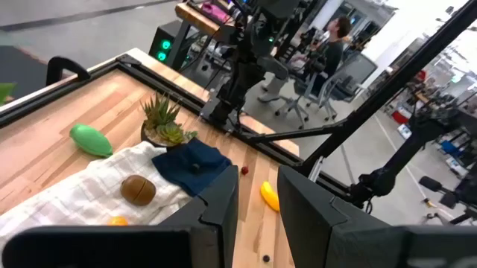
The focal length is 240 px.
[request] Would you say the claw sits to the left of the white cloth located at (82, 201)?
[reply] nope
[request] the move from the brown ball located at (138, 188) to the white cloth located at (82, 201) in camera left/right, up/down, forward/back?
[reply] 0.079m to the left; 0.013m down; 0.046m back
